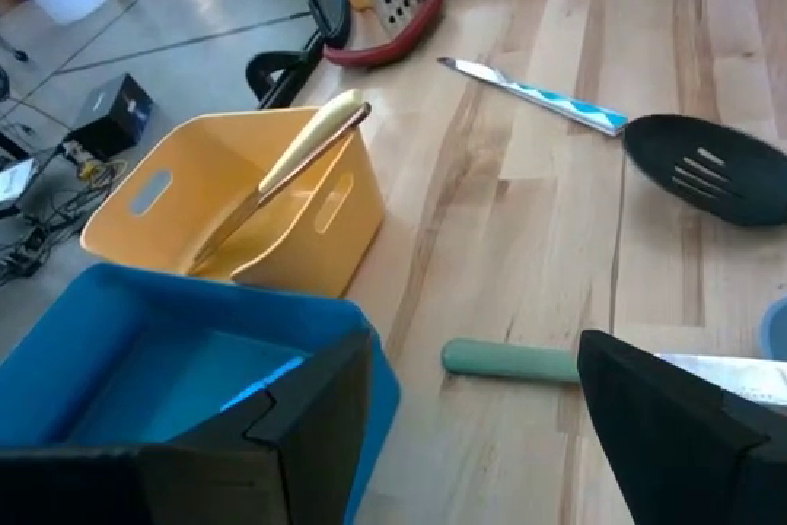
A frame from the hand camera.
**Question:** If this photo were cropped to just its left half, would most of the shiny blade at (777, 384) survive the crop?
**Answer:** No

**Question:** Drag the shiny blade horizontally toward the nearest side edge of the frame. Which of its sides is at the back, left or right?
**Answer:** Left

